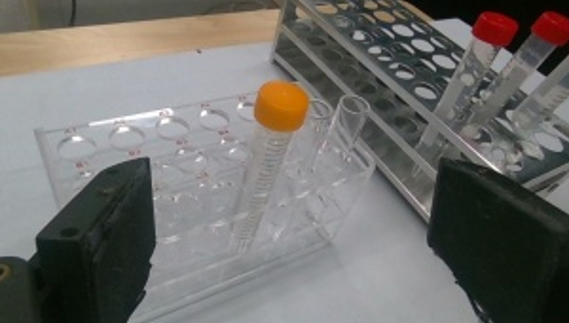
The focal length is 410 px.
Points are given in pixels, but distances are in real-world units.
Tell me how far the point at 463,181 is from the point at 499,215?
0.043 feet

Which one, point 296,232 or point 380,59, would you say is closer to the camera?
point 296,232

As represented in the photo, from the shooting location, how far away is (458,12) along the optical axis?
1211 mm

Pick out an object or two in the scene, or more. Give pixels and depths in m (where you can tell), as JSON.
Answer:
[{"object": "metal rack", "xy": [365, 31], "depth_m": 0.335}, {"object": "uncapped tube", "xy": [342, 137]}]

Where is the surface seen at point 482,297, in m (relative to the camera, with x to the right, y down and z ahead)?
(0.041, 0.028, 0.088)

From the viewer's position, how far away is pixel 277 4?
2.123 meters

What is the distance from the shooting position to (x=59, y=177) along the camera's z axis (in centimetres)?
17.1

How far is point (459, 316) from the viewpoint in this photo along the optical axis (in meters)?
0.256

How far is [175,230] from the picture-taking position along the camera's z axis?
0.171m

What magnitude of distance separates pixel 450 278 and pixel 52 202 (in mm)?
259

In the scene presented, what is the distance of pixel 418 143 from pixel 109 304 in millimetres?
257

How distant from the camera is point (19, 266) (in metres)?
0.061

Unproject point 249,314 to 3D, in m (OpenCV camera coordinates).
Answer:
(-0.020, 0.084, 0.222)

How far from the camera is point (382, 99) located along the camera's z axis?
1.048 feet

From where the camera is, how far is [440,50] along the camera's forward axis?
1.116 feet

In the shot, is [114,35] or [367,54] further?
[114,35]

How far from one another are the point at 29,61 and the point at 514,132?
396 millimetres

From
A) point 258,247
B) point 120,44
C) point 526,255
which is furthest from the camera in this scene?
point 120,44
